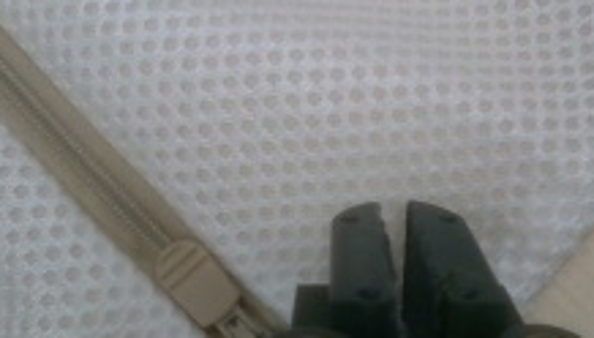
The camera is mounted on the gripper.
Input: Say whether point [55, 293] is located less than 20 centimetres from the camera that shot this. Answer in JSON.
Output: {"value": true}
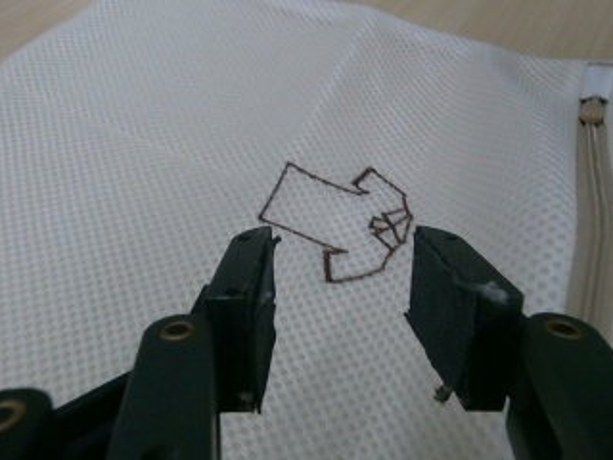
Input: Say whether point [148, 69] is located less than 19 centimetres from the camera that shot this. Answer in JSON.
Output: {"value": false}
